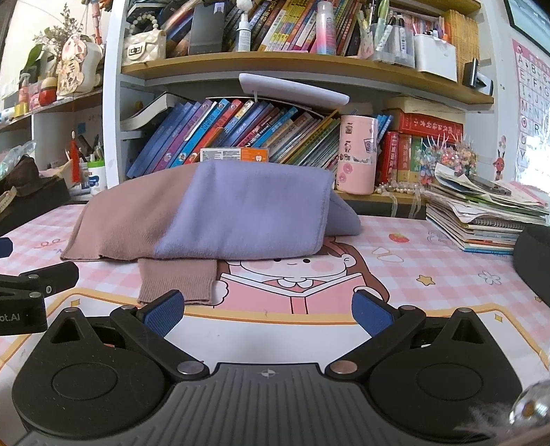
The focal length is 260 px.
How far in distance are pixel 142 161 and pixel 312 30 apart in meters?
0.528

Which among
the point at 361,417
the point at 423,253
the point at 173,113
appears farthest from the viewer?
the point at 173,113

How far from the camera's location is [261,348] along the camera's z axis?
0.186 metres

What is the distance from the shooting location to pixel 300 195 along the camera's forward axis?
0.314 meters

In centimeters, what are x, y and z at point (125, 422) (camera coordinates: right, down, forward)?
(-2.8, 3.8, 3.3)

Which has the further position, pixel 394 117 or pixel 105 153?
pixel 394 117

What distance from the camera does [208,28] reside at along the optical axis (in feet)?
1.475

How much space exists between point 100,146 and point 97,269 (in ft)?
1.907

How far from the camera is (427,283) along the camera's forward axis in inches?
10.85

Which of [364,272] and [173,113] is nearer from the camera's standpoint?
[364,272]

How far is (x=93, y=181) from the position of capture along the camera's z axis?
585 mm

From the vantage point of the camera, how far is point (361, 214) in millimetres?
558

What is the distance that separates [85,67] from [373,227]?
0.749 meters

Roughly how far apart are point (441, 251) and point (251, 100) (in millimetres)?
495

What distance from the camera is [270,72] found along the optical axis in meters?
0.545

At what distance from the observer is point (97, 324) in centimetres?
6.9

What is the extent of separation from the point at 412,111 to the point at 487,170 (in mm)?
254

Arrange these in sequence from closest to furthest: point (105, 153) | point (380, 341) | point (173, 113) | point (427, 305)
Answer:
point (380, 341) < point (427, 305) < point (105, 153) < point (173, 113)

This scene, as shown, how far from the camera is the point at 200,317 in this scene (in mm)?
217

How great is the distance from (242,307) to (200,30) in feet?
1.870

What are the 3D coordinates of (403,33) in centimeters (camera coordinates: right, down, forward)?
(27.5, -40.3, 39.5)

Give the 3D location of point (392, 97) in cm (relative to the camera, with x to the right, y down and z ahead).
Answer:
(30.7, -32.8, 57.8)

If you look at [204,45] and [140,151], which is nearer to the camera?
[204,45]
